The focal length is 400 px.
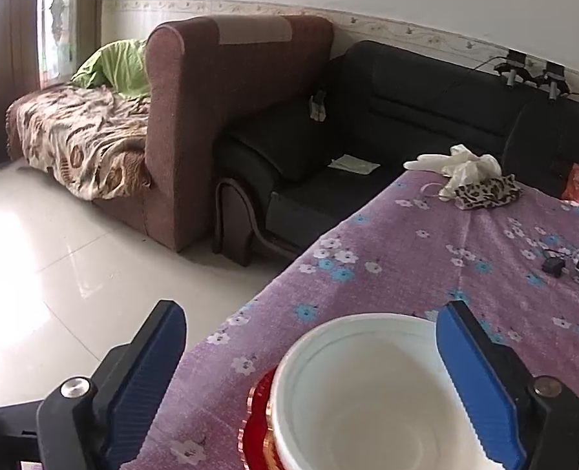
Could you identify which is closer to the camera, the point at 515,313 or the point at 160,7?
the point at 515,313

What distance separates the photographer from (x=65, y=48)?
97.35 inches

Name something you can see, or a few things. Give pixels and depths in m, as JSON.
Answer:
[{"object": "white bowl", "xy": [387, 421], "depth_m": 0.238}]

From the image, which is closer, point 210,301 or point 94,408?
point 94,408

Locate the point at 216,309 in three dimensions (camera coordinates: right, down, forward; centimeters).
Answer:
(-26.6, 27.2, 140.9)

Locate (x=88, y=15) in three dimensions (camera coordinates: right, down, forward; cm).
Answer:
(-162.3, -168.1, 249.1)

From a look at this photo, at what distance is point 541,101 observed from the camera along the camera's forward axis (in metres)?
1.280

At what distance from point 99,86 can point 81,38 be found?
0.806 metres

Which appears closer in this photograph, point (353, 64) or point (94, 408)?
point (94, 408)

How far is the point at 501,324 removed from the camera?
395mm

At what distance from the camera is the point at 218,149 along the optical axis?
1443 mm

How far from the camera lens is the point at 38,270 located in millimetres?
1427

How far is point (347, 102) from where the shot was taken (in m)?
1.638

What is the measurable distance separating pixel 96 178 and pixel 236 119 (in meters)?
0.684

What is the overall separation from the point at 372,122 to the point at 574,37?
101.0 centimetres

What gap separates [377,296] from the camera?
0.420 m

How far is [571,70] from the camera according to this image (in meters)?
1.282

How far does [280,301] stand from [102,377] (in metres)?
0.326
